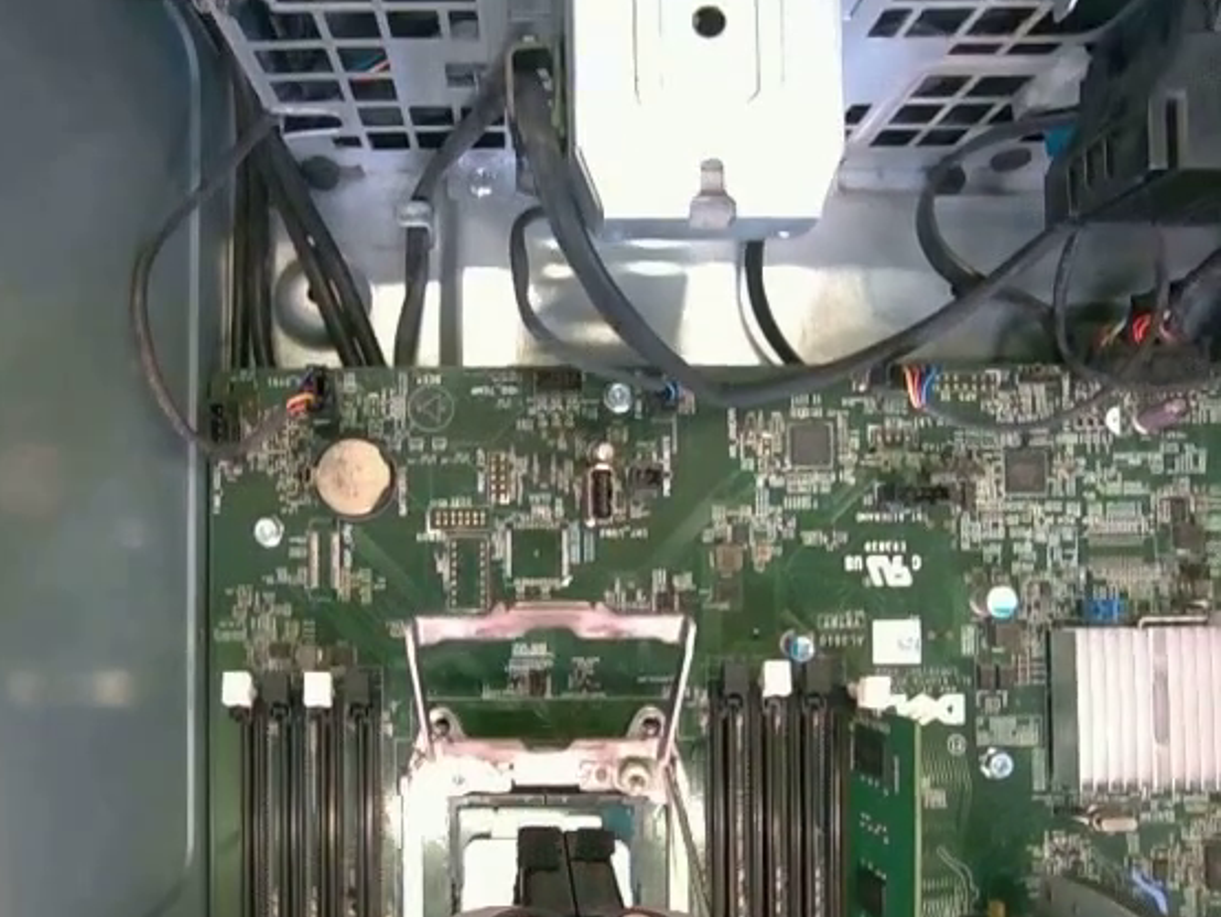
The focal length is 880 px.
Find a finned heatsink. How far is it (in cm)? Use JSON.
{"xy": [1136, 724], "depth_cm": 22.1}
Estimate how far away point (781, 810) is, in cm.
23.0
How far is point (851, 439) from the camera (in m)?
0.235
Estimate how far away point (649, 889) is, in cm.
22.9
